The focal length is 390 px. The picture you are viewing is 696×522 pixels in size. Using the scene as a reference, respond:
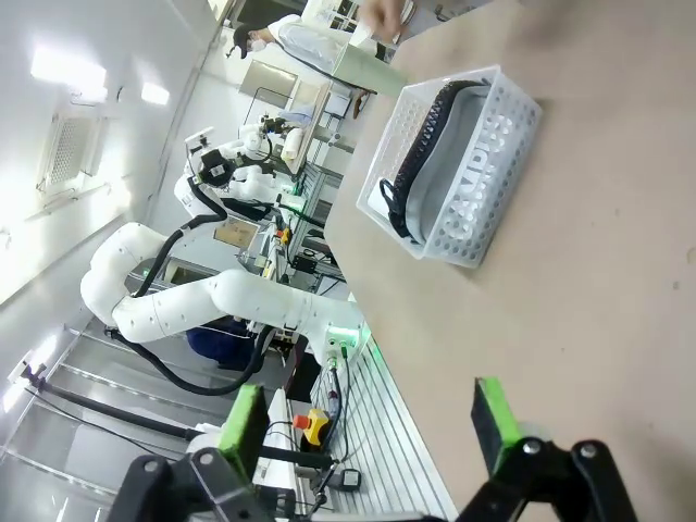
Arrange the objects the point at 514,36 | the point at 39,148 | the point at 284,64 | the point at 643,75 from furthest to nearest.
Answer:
the point at 284,64 → the point at 39,148 → the point at 514,36 → the point at 643,75

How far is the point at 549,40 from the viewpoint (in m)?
0.37

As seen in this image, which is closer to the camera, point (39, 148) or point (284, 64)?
point (39, 148)

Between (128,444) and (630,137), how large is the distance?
368.3 centimetres

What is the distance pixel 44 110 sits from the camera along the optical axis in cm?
166.1

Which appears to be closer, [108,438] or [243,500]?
[243,500]

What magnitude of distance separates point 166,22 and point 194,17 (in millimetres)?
668

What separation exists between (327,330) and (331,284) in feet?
4.89

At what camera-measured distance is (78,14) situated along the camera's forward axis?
5.158 ft

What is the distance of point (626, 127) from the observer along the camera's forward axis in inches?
9.89

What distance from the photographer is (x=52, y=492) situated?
6.881 feet

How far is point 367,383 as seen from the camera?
854 millimetres

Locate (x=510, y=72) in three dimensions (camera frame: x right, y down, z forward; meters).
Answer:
(0.214, -0.257, 0.440)

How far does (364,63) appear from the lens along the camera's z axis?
2.582 ft

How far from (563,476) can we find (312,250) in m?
2.35

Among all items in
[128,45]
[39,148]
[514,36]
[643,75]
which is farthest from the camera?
[128,45]

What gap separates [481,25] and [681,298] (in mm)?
570

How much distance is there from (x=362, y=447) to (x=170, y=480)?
0.76 m

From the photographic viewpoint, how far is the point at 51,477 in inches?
85.61

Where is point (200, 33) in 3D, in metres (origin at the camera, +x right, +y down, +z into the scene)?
(-1.691, -2.705, 3.725)

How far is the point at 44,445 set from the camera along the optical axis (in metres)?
2.33

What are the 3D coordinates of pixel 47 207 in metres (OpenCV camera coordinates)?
(-2.019, -0.411, 2.066)

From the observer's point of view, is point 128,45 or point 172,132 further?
point 172,132
